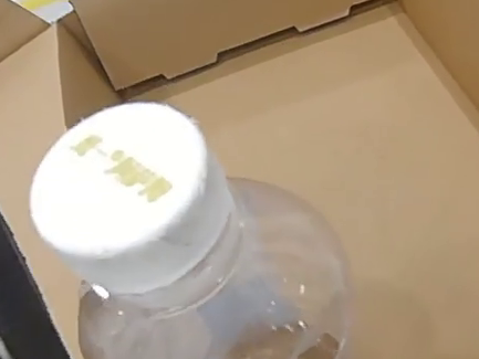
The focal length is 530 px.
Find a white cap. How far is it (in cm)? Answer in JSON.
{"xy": [131, 197], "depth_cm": 7.9}
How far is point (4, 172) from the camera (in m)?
0.273
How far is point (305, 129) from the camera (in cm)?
32.1
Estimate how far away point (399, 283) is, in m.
0.260
